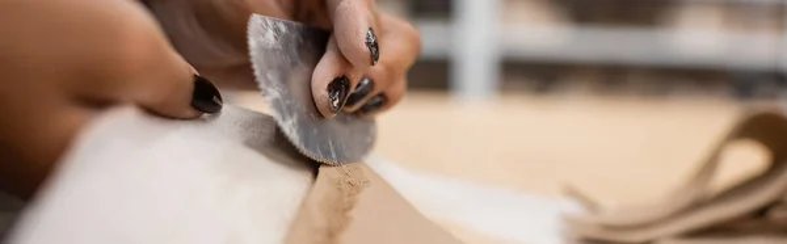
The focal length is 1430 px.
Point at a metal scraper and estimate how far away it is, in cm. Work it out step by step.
Position in the image: (294, 92)
Endpoints: (256, 15), (345, 163)
Apparent span = √((345 - 256)² + (163 - 15)²) = 173 px
True span ≈ 8.0 cm
Depth = focal length × true span / apparent span = 1430 × 8.0 / 173 = 66.1 cm
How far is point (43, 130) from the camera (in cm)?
54.5
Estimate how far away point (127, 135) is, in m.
0.58
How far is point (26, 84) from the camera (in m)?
0.53
